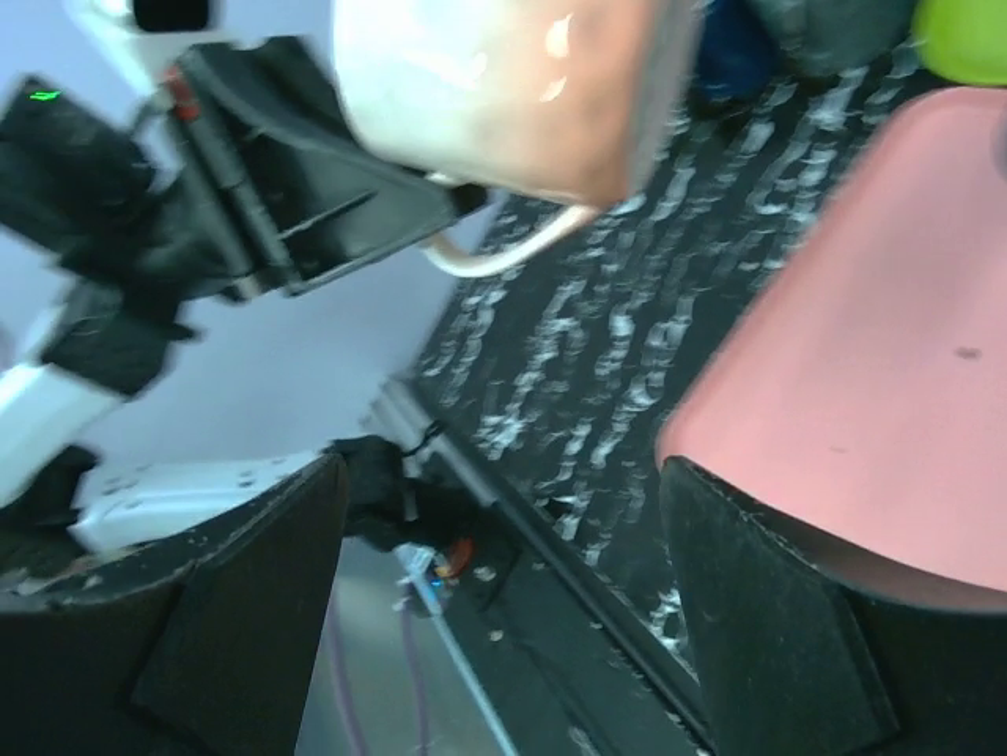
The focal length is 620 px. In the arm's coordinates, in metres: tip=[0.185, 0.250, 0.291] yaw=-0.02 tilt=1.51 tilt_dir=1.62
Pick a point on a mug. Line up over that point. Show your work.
Mug: pixel (537, 98)
Spot straight below the gripper: (942, 632)
Error right in the picture ≈ 0.041 m (as if seen from straight overhead; perspective puts the point's pixel left of the landing spot)
Error up in the picture ≈ 0.080 m
Picture right, in the arm's axes = (cos(yaw), sin(yaw)) = (cos(-0.02), sin(-0.02)) = (1.000, -0.020)
Picture up, in the arm's axes = (-sin(yaw), cos(yaw)) = (0.020, 1.000)
Move = error right * picture right + error up * picture up = 0.041 * (1.000, -0.020) + 0.080 * (0.020, 1.000) = (0.043, 0.079) m
Goal = tip + move = (0.185, 0.250) + (0.043, 0.079) = (0.228, 0.329) m
Distance to move = sqrt(0.043^2 + 0.079^2) = 0.090 m
Lined up before the move (within 0.02 m)? 0.090 >= 0.02, so no
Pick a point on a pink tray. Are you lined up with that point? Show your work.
Pink tray: pixel (847, 405)
Spot straight below the gripper: (942, 632)
Error right in the picture ≈ -0.003 m
Error up in the picture ≈ 0.130 m
Picture right, in the arm's axes = (cos(yaw), sin(yaw)) = (cos(-0.02), sin(-0.02)) = (1.000, -0.020)
Picture up, in the arm's axes = (-sin(yaw), cos(yaw)) = (0.020, 1.000)
Move = error right * picture right + error up * picture up = -0.003 * (1.000, -0.020) + 0.130 * (0.020, 1.000) = (0.000, 0.130) m
Goal = tip + move = (0.185, 0.250) + (0.000, 0.130) = (0.185, 0.380) m
Distance to move = sqrt(0.000^2 + 0.130^2) = 0.130 m
Lined up (within 0.02 m)? 0.130 >= 0.02, so no
